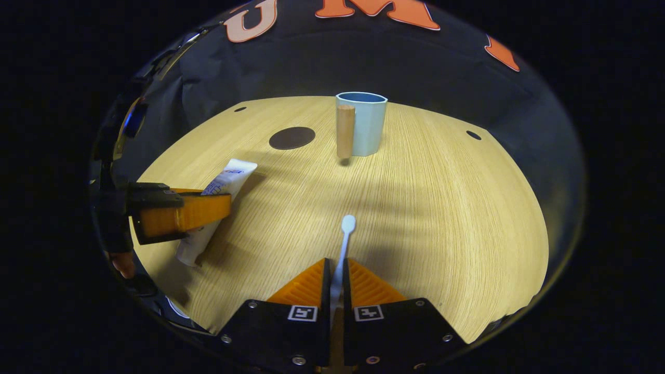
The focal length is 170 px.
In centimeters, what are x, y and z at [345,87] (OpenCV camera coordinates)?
(4.1, -40.8, 46.7)

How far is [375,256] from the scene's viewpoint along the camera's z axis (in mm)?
142

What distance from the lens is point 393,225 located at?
0.165 m

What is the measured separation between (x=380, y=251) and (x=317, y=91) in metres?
0.614

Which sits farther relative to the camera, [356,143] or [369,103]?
[356,143]

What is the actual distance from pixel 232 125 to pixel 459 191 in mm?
545

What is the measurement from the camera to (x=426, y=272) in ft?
0.410

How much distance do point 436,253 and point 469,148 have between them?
0.321 metres

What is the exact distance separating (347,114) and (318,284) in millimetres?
185

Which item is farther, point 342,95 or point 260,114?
point 260,114

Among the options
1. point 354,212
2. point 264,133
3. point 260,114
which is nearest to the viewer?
point 354,212

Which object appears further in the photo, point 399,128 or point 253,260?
point 399,128

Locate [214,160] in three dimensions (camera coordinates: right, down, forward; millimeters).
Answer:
(-231, -68, 258)

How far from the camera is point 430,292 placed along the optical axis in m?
0.110

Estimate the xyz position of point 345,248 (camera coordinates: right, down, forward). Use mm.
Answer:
(11, 60, 147)

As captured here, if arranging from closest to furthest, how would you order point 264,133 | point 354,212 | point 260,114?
point 354,212
point 264,133
point 260,114

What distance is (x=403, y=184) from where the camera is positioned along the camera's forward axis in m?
0.205

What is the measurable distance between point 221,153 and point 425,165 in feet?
1.232

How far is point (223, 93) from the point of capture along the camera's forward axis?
0.520m

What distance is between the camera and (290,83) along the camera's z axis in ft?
1.610

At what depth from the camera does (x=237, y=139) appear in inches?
12.07

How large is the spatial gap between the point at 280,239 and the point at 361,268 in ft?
0.278

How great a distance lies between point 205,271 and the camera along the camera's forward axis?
122 millimetres
